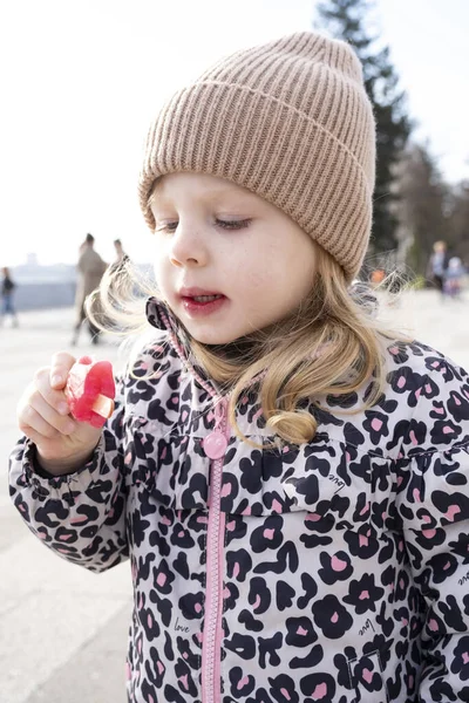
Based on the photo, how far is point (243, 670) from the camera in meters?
1.27

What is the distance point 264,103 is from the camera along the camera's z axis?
1.43 m

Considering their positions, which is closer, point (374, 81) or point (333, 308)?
point (333, 308)

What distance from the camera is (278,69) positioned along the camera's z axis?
4.79 feet

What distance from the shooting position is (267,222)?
1.41m

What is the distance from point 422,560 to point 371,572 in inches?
3.7

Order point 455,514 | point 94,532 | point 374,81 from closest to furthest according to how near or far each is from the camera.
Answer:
point 455,514 < point 94,532 < point 374,81

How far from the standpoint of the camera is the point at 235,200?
138 centimetres

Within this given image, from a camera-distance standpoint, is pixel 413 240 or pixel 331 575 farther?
pixel 413 240

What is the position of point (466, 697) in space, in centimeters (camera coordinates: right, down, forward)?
(39, 58, 123)

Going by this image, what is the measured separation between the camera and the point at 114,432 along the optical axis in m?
1.55

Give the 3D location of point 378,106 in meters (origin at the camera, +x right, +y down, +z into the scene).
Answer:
(7.13, -12.20, 36.41)

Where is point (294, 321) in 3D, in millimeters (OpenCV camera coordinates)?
(123, -61, 1491)

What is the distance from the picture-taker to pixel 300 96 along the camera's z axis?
4.75ft

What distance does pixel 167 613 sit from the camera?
1352mm

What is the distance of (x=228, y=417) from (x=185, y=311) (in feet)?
0.72

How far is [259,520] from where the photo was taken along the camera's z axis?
1299 mm

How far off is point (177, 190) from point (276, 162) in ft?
0.65

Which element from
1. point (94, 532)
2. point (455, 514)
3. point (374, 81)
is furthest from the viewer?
point (374, 81)

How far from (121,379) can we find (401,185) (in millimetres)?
46121

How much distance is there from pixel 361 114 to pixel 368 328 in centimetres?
47

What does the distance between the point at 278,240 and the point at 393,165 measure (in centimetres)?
3954
